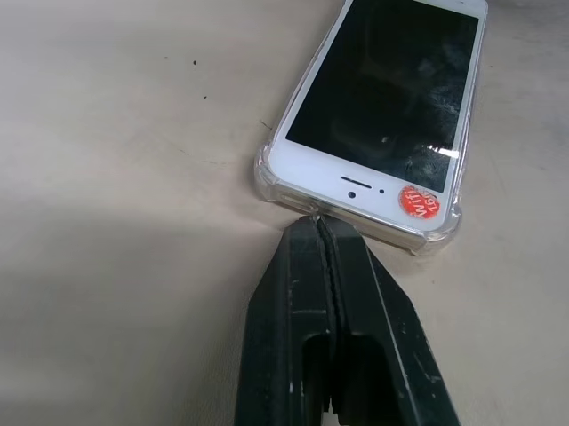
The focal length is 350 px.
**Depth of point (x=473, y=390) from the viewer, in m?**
0.084 meters.

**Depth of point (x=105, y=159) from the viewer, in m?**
0.109 meters.

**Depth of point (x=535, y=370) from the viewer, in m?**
0.087 meters.

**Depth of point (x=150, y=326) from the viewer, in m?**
0.086 meters.

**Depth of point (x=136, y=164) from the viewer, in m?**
0.109 meters.

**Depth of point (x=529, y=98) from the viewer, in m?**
0.135 meters.

